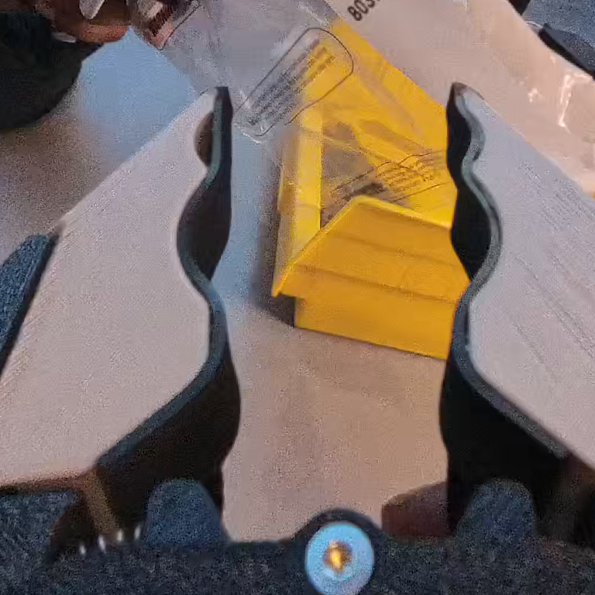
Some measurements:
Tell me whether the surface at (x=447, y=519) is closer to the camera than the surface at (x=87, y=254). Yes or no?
no
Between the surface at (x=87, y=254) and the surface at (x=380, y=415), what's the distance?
244mm
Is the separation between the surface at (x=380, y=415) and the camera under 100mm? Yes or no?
no
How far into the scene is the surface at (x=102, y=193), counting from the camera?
102mm
